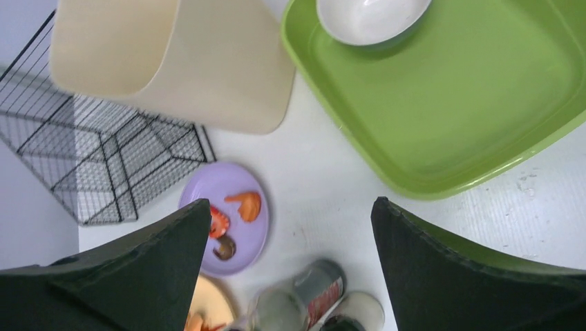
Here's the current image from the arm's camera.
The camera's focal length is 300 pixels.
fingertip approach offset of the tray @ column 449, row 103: 0.242 m
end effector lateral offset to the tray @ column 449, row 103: Right: 0.213 m
